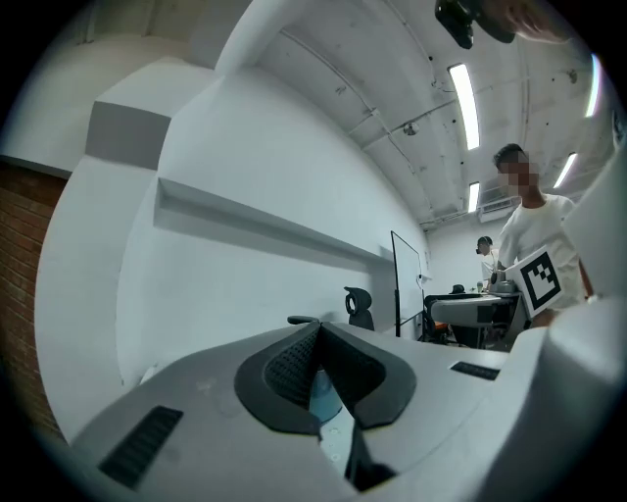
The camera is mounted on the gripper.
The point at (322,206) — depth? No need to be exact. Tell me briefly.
Approximately 3 feet.
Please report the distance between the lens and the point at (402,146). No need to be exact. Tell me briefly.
It's roughly 6 feet from the lens.
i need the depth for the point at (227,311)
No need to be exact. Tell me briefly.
Approximately 2 feet.
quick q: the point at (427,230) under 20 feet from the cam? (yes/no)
yes
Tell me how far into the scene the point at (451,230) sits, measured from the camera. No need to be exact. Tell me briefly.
Somewhere near 11 feet.
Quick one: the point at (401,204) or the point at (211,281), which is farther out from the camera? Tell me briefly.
The point at (401,204) sits farther back.
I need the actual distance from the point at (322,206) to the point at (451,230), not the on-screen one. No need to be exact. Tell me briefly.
Around 15 feet, point to point.
